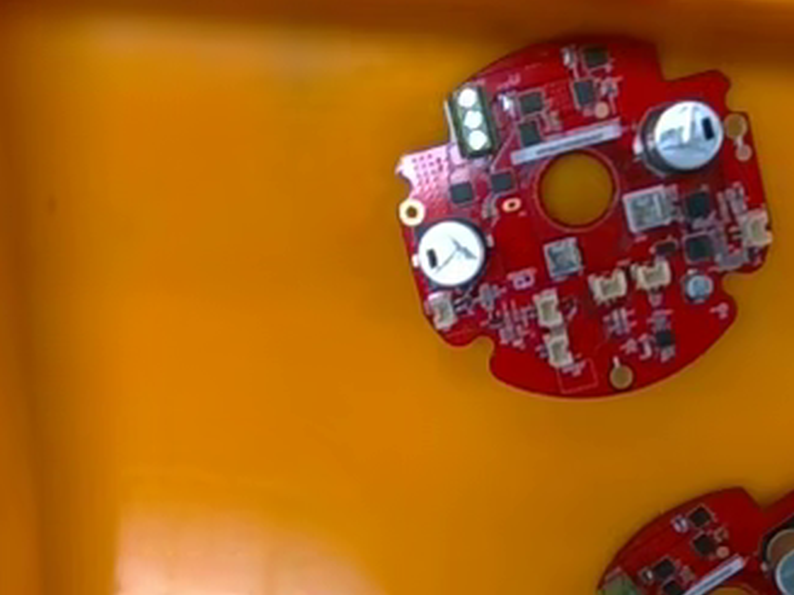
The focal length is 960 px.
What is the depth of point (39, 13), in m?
0.237
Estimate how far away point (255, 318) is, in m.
0.263
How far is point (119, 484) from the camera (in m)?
0.282
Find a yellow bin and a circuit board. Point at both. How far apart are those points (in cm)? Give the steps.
Yellow bin: at (170, 419), depth ≈ 27.4 cm
Circuit board: at (686, 194), depth ≈ 23.9 cm
Difference in the image plane ≈ 15.1 cm
Depth difference = 27.4 - 23.9 = 3.5 cm
Straight-line distance = √(difference in the image plane² + depth difference²) = √(15.1² + 3.5²) = 15.5 cm
